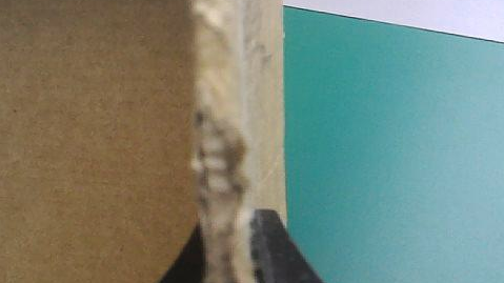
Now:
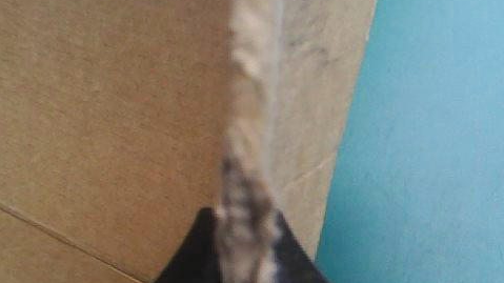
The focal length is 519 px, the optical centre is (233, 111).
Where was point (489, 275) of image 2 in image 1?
out of view
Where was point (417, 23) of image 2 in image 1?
[359, 198]
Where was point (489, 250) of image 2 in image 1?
out of view
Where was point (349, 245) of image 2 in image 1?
out of view
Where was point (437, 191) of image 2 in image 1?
out of view
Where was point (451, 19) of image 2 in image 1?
[389, 197]
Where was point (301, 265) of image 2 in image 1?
on the gripper
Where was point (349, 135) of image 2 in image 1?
out of view
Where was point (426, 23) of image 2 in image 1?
[367, 199]
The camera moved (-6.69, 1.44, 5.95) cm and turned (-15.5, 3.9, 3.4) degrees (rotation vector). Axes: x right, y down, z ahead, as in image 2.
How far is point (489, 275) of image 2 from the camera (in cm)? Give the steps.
In image 1: out of view, so can't triangulate
Depth ≈ 35.0 cm
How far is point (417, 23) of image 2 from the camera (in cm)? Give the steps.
In image 1: (359, 198)
Lens distortion: small
Corrected for the turn = (359, 198) rotated by (15.5, -3.9, -3.4) degrees = (322, 50)
Parallax in x = 322 - 417 = -95 px
Pixels from centre = 322 - 233 = 89 px
Depth = (focal length × move right - pixels from centre × move ahead) / parallax = (519 × (-6.69) - 89 × 5.95) / (-95) = (-3472.11 - 529.55) / (-95) = -4001.66 / (-95) = 42.1 cm
